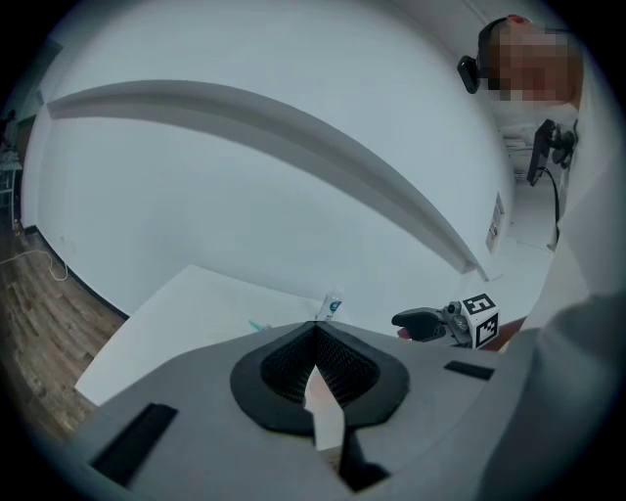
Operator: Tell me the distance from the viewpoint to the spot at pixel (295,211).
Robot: approx. 639 mm
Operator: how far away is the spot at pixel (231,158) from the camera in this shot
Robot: approx. 511 mm
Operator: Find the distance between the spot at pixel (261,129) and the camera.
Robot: approx. 504 mm
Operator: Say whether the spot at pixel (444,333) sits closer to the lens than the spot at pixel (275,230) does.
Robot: yes
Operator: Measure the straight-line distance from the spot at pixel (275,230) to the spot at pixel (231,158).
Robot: approx. 371 mm
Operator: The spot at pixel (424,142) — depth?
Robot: approx. 521 mm
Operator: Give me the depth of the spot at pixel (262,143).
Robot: approx. 524 mm
